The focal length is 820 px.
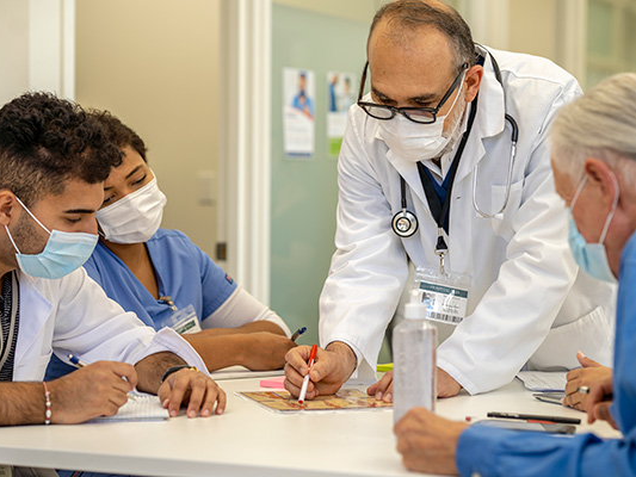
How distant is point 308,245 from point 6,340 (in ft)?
6.60

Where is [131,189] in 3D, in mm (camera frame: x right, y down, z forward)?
(-546, -145, 2386)

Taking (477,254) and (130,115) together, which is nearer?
(477,254)

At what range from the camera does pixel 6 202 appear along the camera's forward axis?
5.71 ft

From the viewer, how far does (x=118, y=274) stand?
2349mm

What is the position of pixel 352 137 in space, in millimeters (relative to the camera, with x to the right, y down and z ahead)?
(96, -280, 2269)

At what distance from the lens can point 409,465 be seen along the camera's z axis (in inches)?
45.1

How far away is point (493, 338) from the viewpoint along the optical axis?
69.9 inches

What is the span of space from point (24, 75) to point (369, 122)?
101cm

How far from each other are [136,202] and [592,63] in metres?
3.12

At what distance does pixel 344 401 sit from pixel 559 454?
2.37 ft

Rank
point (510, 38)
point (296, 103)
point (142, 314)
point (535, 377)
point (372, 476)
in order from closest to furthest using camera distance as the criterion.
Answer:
point (372, 476) → point (535, 377) → point (142, 314) → point (296, 103) → point (510, 38)

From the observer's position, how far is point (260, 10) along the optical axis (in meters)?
3.40

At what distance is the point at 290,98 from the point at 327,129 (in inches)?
9.0

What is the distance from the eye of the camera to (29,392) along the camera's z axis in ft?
4.91

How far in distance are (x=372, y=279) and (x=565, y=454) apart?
108 centimetres

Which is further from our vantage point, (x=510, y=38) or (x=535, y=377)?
(x=510, y=38)

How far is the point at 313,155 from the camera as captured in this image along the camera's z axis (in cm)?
363

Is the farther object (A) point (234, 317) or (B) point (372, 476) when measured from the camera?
(A) point (234, 317)

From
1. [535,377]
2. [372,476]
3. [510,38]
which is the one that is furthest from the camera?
[510,38]

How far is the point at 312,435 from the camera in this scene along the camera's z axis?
1.36 meters

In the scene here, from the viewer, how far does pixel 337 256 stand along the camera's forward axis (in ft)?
7.19

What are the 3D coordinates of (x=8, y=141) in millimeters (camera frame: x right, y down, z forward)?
(-664, -209, 1744)
